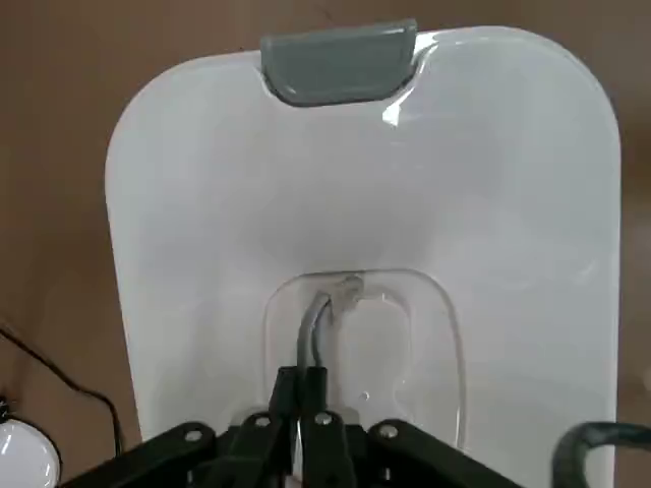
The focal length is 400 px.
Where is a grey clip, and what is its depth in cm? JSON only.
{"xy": [360, 63], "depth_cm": 15.3}
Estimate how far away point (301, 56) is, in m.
0.153
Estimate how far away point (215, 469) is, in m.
0.082
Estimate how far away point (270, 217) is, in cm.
17.3
